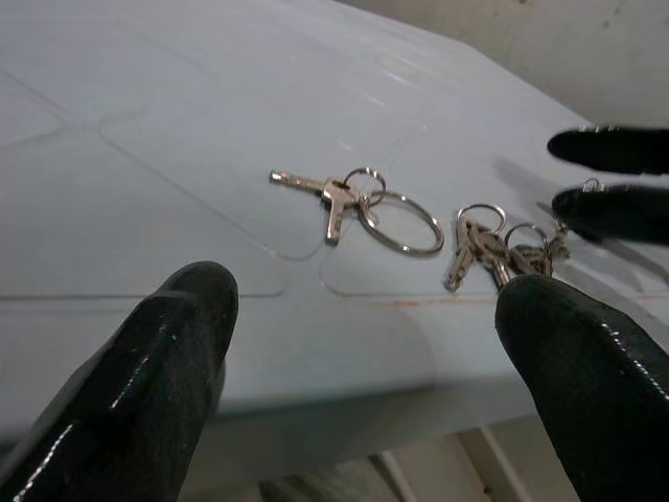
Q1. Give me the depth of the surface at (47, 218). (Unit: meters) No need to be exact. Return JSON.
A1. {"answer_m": 0.12}

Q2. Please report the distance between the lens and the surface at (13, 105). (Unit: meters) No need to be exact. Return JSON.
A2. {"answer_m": 0.17}

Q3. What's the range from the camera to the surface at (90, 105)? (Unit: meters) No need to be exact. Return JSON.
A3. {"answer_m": 0.19}

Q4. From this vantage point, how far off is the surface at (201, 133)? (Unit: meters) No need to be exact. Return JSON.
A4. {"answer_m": 0.20}

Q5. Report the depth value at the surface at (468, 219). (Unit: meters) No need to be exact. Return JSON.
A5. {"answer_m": 0.21}

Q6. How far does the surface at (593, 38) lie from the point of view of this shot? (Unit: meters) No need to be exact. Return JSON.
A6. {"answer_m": 0.85}

